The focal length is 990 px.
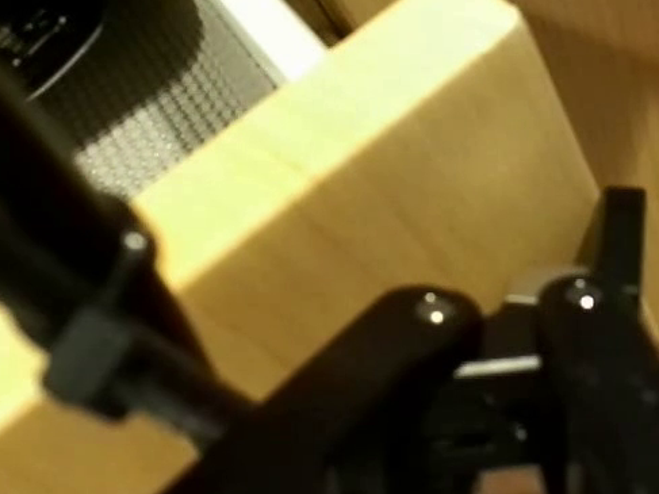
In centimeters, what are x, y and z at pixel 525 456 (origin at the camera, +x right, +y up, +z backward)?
(2.4, -2.6, -12.3)

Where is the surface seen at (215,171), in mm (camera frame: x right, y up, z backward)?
(-16, 11, -146)

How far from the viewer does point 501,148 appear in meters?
0.150

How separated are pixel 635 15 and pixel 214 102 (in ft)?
0.626

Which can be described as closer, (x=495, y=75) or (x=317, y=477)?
(x=317, y=477)

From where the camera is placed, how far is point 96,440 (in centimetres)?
14.7

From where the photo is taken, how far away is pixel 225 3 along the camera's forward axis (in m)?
0.219

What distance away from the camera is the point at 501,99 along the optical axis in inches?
5.68

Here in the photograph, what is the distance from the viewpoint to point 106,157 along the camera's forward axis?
308 millimetres

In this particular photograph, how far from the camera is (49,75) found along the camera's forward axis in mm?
313

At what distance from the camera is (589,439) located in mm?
93

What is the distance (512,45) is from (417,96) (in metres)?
0.016

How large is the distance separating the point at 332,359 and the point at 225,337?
35 mm

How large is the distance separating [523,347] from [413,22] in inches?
2.06

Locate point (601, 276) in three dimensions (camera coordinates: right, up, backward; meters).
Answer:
(0.037, -0.004, -0.132)

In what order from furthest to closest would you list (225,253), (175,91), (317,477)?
(175,91) > (225,253) > (317,477)

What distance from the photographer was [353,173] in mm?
140

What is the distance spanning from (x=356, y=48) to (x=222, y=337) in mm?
46

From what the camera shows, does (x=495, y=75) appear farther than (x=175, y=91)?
No

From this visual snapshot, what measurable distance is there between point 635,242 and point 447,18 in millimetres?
43

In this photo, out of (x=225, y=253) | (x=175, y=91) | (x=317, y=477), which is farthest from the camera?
(x=175, y=91)

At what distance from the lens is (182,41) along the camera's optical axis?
31.3 centimetres
